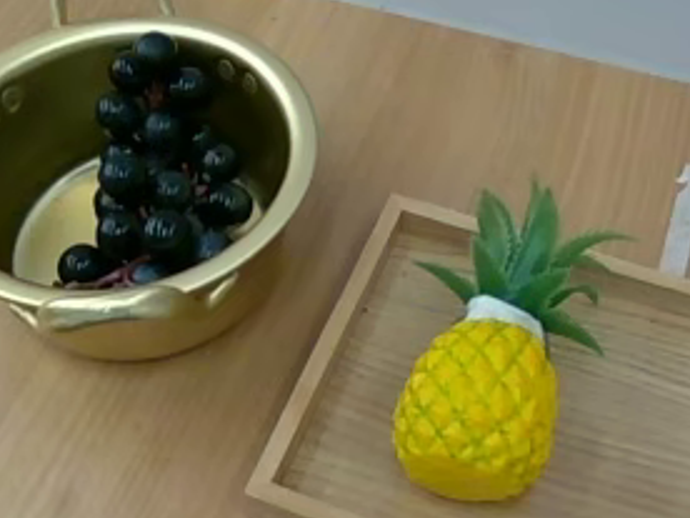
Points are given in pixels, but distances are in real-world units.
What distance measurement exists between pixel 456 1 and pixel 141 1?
180mm

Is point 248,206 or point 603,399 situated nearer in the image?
point 603,399

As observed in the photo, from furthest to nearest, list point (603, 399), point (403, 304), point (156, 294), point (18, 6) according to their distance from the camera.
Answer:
1. point (18, 6)
2. point (403, 304)
3. point (603, 399)
4. point (156, 294)

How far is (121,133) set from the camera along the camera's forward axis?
44.0cm

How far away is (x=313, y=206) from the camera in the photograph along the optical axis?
0.47 metres

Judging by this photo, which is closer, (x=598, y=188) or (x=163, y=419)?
(x=163, y=419)

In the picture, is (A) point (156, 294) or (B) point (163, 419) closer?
(A) point (156, 294)

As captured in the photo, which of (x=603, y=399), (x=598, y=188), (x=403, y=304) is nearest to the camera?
(x=603, y=399)

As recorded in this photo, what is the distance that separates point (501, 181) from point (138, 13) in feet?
0.77

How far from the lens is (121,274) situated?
39.2 centimetres

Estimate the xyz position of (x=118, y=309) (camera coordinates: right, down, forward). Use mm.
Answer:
(-77, 17, 328)

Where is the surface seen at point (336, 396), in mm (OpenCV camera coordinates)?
(-4, 58, 400)

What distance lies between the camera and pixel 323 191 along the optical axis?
1.578ft

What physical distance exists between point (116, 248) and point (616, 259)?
0.696 feet

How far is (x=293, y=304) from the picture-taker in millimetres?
439

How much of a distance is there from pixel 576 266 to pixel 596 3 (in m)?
0.16

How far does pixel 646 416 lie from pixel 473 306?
0.09m

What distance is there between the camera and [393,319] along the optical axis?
0.42 metres

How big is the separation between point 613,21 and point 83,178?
282 mm

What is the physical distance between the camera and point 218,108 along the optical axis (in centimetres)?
45.6

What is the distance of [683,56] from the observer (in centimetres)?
51.4

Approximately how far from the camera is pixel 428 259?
1.452ft

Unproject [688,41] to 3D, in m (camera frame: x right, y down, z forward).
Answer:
(0.176, -0.110, 0.507)
